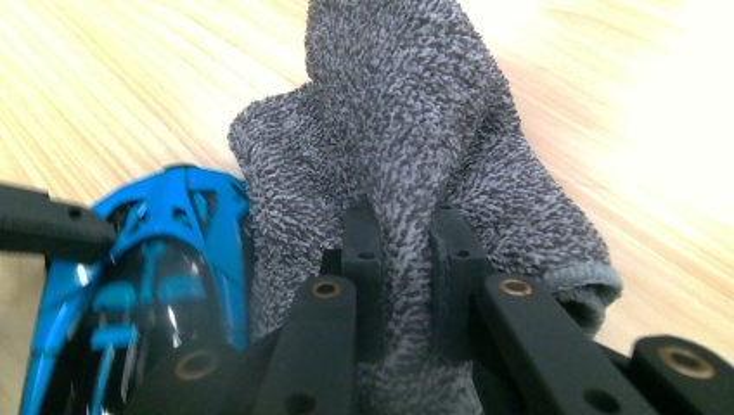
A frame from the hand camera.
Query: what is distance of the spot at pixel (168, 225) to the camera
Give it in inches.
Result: Looks like 4.7 in.
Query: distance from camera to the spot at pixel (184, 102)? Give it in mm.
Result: The depth is 172 mm.
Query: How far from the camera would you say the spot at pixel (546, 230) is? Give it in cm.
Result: Approximately 8.0 cm.
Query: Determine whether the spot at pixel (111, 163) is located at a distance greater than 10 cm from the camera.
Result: Yes.
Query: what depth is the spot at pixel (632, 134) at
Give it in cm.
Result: Its depth is about 15.7 cm.
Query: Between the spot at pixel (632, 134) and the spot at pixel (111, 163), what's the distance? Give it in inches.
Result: My estimate is 8.7 in.
